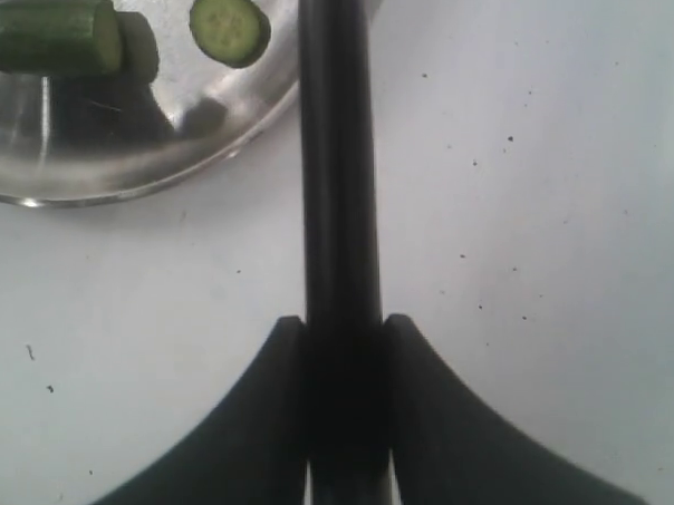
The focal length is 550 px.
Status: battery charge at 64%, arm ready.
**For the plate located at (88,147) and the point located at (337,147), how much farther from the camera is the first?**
It's 5 inches deeper.

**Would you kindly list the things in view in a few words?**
Metal plate, cucumber pieces, black rod-like object, black gripper fingers, speckled white surface.

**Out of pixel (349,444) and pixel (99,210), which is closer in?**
The nearer one is pixel (349,444).

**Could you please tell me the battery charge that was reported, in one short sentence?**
The reported battery charge is 64%.

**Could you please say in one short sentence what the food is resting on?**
The food is resting on a shiny metal plate.

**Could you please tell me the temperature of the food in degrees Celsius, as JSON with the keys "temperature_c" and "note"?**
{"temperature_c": null, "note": "Sorry, the temperature can't be told from a photo."}

